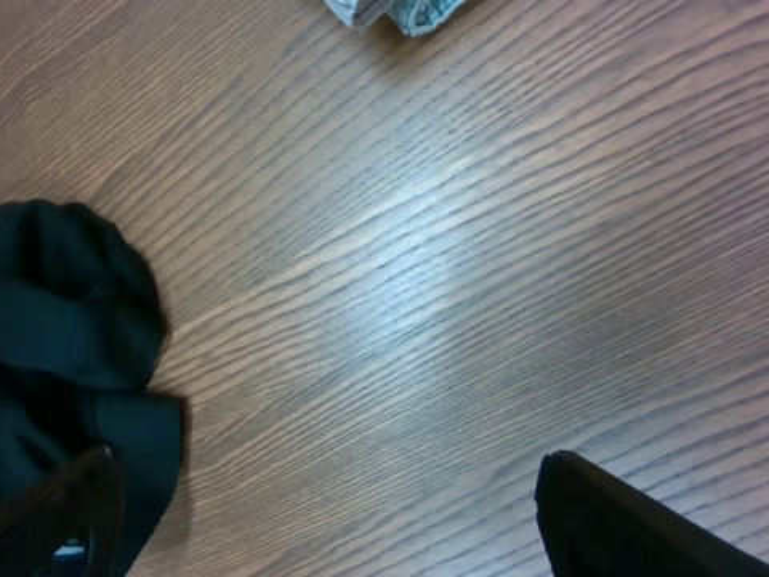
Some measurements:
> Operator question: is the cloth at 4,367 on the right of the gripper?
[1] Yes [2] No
[2]
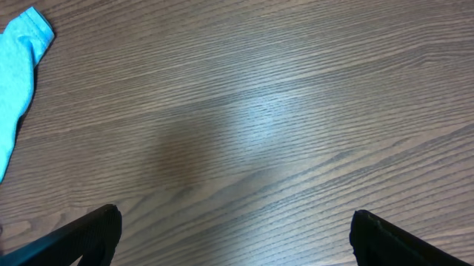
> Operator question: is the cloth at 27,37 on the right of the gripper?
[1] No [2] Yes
[1]
